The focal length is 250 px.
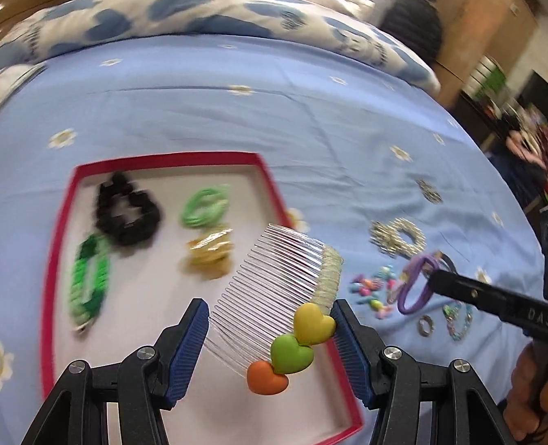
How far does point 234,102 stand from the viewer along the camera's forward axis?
1.266 feet

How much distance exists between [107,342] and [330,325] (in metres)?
0.160

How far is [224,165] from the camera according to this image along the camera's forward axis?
0.278m

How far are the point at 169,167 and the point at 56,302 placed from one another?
0.181 m

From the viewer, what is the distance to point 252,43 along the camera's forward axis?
0.631 m

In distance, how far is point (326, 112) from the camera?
0.449 meters

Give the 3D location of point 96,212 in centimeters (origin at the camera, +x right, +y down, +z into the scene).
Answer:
(-16.3, -1.2, 19.0)

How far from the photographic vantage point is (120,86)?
0.353 m

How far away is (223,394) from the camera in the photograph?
0.143m

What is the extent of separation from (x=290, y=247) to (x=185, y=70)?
48.4cm

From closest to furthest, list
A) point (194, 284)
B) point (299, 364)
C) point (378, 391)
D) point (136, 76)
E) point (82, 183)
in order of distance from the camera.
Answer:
point (378, 391) < point (299, 364) < point (194, 284) < point (82, 183) < point (136, 76)

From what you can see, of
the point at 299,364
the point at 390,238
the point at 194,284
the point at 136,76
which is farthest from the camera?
the point at 136,76

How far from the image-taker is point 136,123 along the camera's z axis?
0.994ft

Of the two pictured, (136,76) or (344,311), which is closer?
(344,311)

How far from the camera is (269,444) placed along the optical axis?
125 millimetres

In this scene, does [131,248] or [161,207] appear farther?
[161,207]

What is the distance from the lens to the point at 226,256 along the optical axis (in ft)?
0.657

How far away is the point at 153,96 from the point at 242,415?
17.61 inches

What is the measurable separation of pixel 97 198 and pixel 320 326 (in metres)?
0.224

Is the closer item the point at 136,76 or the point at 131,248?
the point at 131,248

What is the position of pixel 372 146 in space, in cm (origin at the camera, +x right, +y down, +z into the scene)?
(17.9, -14.2, 42.3)

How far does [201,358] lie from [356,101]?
23.91 inches

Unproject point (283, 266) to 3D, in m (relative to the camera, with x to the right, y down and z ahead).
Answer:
(0.005, 0.022, 0.126)
